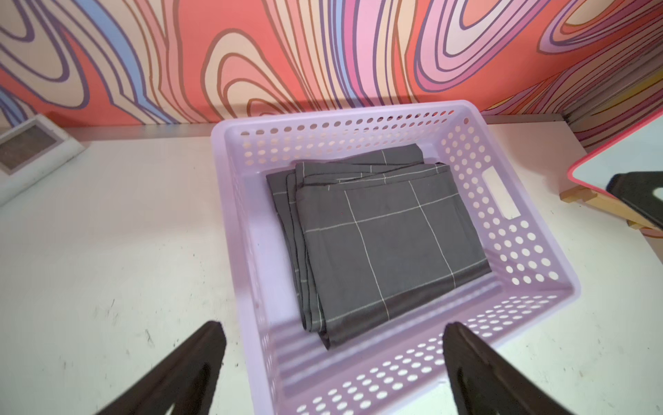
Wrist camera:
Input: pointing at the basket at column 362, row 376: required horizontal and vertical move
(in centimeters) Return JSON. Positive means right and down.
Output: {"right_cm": 2.9, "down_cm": 14.7}
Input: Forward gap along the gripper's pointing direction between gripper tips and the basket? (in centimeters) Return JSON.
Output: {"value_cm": 6.4}
